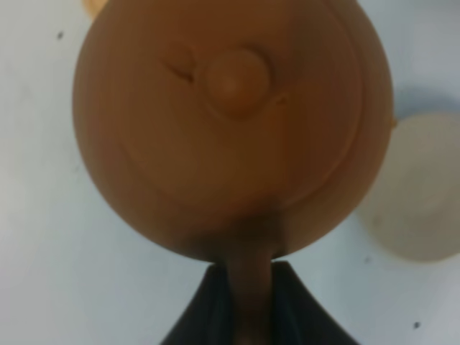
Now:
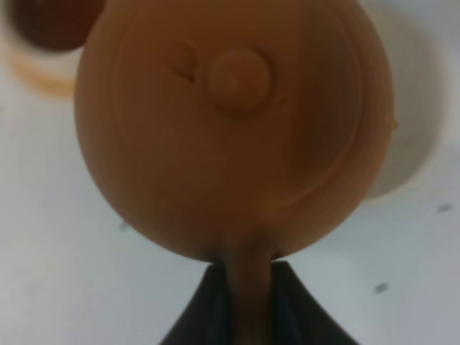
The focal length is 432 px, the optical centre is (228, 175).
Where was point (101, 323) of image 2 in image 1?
hidden
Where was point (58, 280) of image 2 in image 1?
[163, 276]
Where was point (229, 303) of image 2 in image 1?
on the gripper
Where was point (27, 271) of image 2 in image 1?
[141, 265]
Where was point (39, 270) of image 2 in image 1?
[150, 265]
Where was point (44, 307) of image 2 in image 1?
[148, 295]
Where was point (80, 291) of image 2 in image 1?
[178, 287]
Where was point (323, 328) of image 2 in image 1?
on the gripper
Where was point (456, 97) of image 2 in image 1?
out of view
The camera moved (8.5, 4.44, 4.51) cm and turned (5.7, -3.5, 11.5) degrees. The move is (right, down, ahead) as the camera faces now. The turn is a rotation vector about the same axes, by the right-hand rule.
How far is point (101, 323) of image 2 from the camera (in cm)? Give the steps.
Same point in image 1: hidden, so can't triangulate
Depth by eye ≈ 24.4 cm
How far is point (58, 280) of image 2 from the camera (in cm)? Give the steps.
Same point in image 1: (163, 276)
Lens distortion: small
Without the rotation = (163, 276) rotated by (-5.7, 3.5, -11.5) degrees = (214, 330)
Disparity in x = 214 − 58 = 156 px
Pixels from centre = 214 − 228 = -14 px
Depth = (focal length × move right − pixels from centre × move ahead) / disparity = (432 × 8.5 − (-14) × 4.51) / 156 = (3672 − (-63.14)) / 156 = 3735.14 / 156 = 23.9 cm
